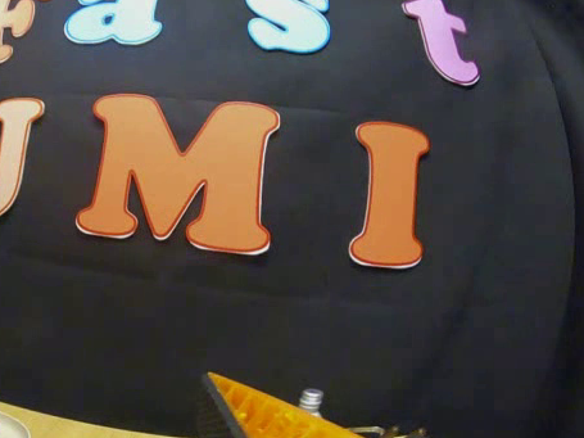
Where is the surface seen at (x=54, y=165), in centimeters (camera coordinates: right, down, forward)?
(-46.5, -12.7, 73.5)

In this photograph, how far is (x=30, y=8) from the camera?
0.809m

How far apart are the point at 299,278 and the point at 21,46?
0.875 metres

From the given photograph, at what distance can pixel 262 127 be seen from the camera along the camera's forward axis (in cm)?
79.8

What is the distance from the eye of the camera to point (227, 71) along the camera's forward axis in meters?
0.822

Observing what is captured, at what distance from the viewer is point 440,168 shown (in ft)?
2.775

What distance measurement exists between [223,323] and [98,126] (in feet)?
1.660

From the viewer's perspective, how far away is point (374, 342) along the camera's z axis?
76.7cm

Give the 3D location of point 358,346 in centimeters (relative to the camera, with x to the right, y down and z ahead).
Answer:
(14.3, 26.1, 76.1)

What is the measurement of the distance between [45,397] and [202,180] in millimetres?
584

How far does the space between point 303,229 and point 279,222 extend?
4.7 cm

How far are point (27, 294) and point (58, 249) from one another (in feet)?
0.413

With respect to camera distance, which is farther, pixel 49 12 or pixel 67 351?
pixel 49 12

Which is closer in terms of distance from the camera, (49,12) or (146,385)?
(146,385)

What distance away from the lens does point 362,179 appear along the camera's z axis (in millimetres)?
811

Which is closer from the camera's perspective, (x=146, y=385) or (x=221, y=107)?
(x=146, y=385)

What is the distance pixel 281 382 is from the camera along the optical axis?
0.729 m

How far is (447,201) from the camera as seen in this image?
835 millimetres

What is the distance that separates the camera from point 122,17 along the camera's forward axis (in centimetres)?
82.8

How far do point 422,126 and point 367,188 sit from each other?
8.34 inches

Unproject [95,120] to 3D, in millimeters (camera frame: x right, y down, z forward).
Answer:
(-385, -235, 763)
